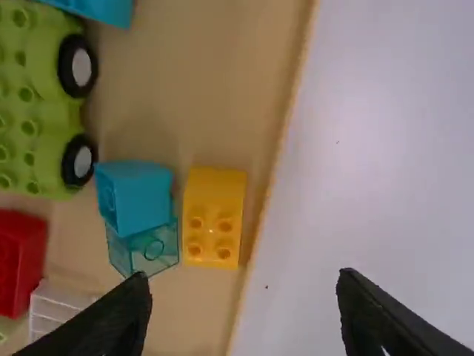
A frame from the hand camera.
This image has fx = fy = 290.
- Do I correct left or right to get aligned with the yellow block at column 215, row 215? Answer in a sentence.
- In this image, the yellow block at column 215, row 215 sits on the gripper's left.
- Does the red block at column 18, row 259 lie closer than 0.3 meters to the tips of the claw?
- Yep
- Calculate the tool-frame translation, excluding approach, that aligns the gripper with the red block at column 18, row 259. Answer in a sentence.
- The alignment correction needed for the red block at column 18, row 259 in the tool frame is 137 millimeters left and 47 millimeters down.
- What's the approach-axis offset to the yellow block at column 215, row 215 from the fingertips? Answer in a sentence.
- Projected onto the approach axis, the distance from the fingertips to the yellow block at column 215, row 215 comes to 61 millimeters.
